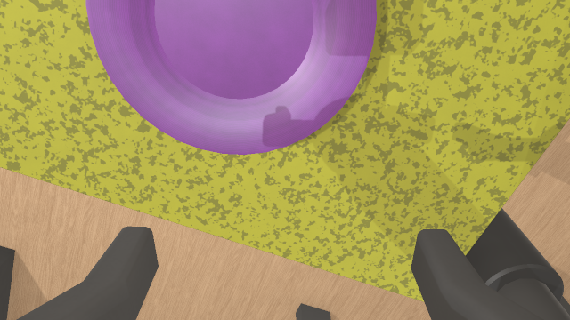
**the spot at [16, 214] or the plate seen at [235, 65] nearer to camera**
Going with the plate seen at [235, 65].

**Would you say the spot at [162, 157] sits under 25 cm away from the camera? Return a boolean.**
false

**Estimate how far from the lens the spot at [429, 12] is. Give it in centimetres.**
Looks like 32.1 cm.

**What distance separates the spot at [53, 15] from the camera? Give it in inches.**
About 12.8 in from the camera.

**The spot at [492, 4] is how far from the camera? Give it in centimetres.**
I'd say 31.8 cm.

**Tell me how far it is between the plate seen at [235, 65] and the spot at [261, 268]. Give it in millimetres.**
They're about 1422 mm apart.

